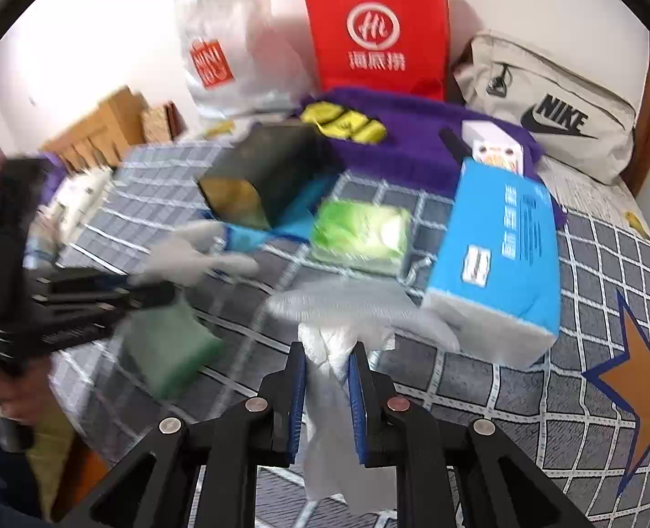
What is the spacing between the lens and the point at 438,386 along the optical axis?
0.516ft

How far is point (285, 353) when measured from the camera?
0.186 m

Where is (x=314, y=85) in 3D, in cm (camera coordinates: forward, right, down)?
(47.7, -2.1, -35.5)

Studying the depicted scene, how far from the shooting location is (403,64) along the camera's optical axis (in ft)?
1.198

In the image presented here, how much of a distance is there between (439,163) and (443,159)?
76 millimetres

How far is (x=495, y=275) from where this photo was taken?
0.139 metres

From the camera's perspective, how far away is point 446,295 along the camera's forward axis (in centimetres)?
14.1

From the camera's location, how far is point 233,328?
202mm

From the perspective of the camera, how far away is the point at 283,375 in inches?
3.57

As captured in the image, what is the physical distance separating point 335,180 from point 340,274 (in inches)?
5.04

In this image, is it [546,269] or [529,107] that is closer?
[546,269]

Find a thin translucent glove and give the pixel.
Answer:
(344, 306)

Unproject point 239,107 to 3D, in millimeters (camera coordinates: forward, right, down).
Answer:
(463, -165, -303)

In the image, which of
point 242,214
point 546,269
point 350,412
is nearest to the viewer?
point 350,412

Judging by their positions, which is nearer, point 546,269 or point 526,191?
point 546,269

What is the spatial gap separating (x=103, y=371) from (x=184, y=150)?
1.167ft

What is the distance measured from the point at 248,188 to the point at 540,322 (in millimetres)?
234

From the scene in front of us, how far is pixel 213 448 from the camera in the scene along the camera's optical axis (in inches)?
2.08
